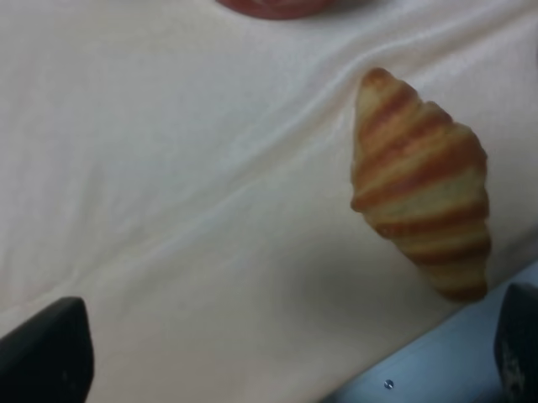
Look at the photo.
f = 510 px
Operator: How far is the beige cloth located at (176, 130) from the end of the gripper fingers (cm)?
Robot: 22.0 centimetres in a straight line.
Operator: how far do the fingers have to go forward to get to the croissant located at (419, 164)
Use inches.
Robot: The croissant located at (419, 164): 6.8 inches.
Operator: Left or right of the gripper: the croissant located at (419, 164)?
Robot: Easy: right.
